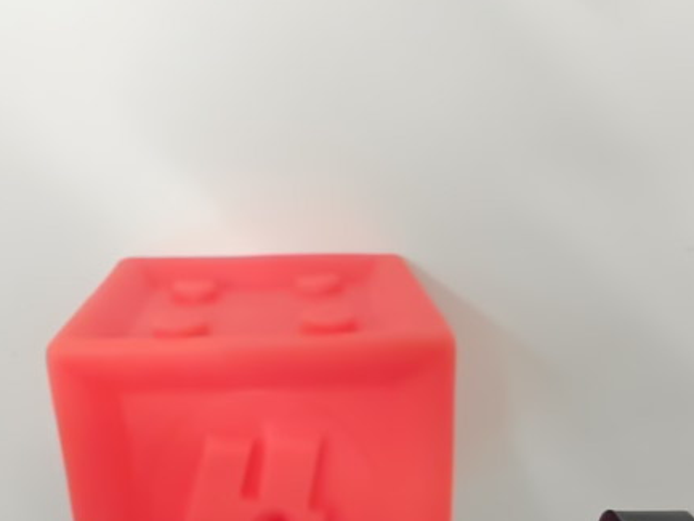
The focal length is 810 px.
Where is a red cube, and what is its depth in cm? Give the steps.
Pixel: (254, 404)
Opposite edges: (67, 473), (450, 464)
Apparent size = √((450 − 67)² + (473 − 464)²) = 383 px
Real size ≈ 5.3 cm
Depth = focal length × real size ÷ apparent size = 810 × 5.3 ÷ 383 = 11.2 cm
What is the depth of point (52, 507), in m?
0.169
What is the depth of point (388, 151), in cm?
14.8
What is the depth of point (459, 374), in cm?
16.1
